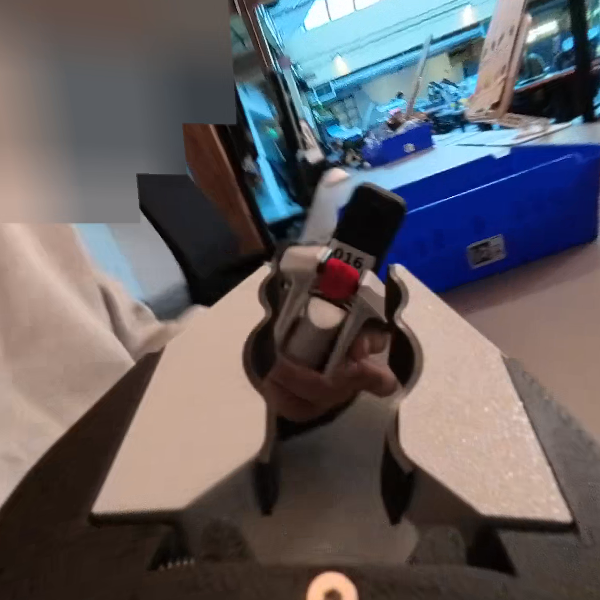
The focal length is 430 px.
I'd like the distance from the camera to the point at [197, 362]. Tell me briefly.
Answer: The depth is 9.3cm.
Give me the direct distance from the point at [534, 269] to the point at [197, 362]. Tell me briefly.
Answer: Estimated: 46.1cm.
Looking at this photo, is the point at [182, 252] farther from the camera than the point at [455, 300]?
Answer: Yes.
